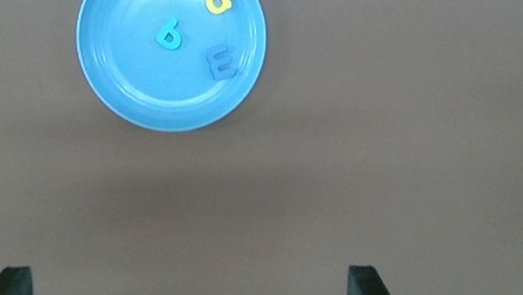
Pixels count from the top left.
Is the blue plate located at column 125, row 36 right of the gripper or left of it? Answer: Left.
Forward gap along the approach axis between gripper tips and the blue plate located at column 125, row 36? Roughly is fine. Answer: About 0.42 m.
